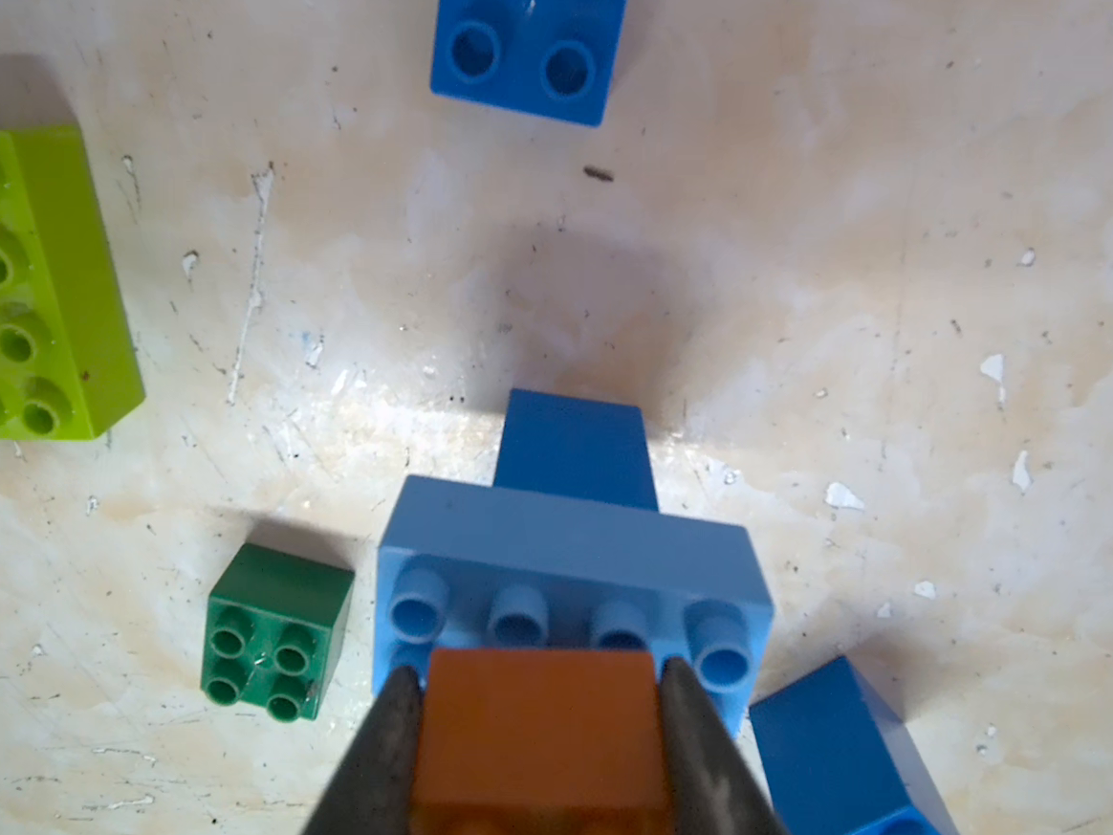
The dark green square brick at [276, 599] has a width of 0.034 m.
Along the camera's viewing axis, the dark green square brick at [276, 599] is 0.163 m out.
